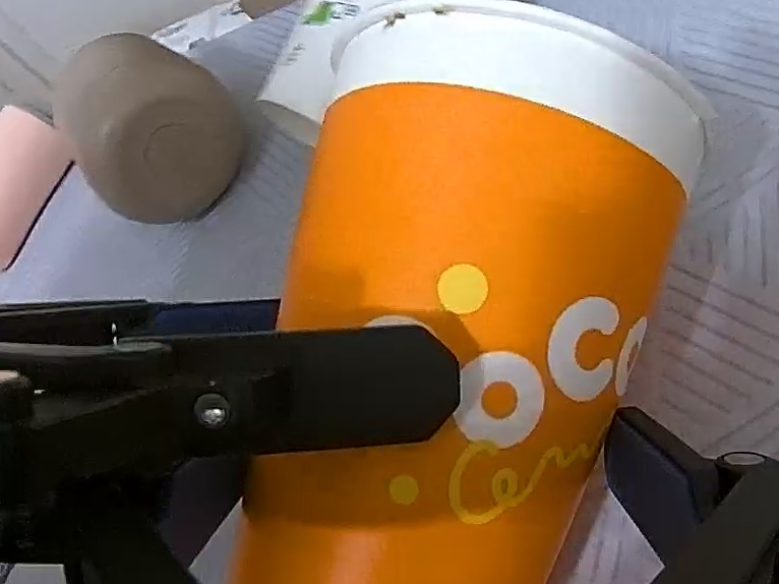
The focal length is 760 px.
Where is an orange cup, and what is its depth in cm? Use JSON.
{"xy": [508, 165], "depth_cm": 12.3}
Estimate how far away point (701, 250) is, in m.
0.190
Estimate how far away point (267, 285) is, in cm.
28.1
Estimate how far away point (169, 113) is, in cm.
30.0
